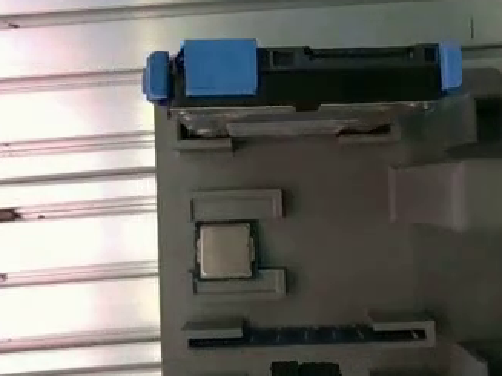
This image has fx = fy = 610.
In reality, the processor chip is 0.033m wide.
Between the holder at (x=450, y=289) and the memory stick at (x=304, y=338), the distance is 0.095m.
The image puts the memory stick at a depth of 0.356m.
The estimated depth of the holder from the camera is 0.372m.
